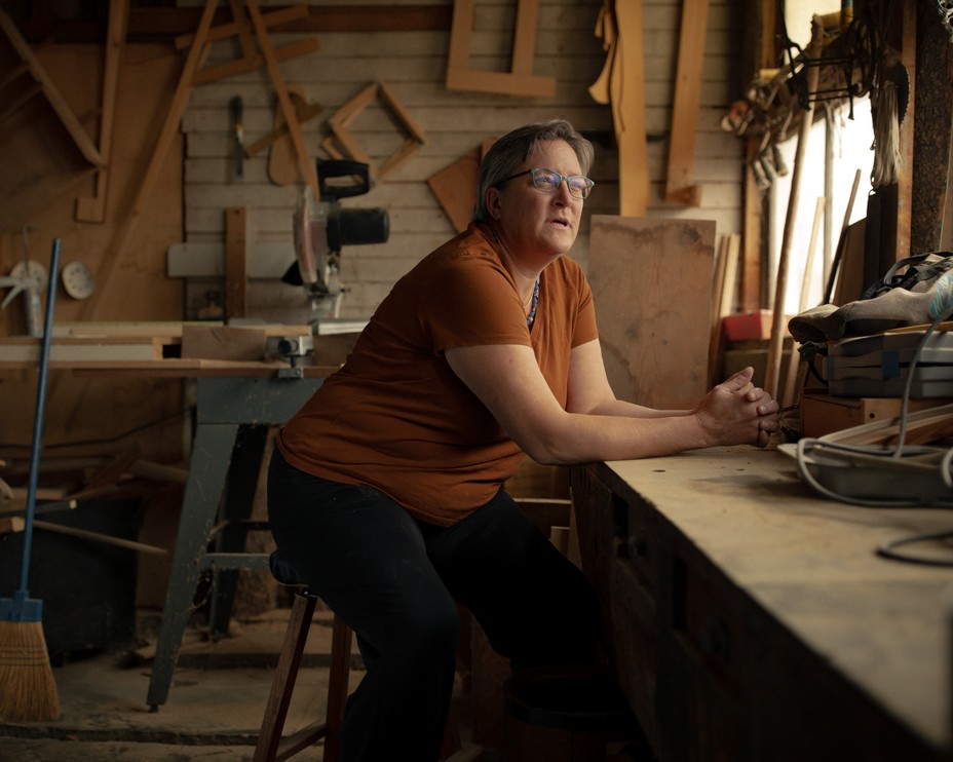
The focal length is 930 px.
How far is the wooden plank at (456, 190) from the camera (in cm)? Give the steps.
Edges: (456, 159), (456, 234)
True span ≈ 33.8 cm
Span in pixels = 234 - 159 = 75 px
Distance = focal length · true span / span in pixels = 930 · 33.8 / 75 = 419.1 cm
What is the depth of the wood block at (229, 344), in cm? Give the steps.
Edges: (181, 341), (266, 344)
True span ≈ 30.2 cm
Span in pixels = √((266 - 181)² + (344 - 341)²) = 85 px
Distance = focal length · true span / span in pixels = 930 · 30.2 / 85 = 330.4 cm
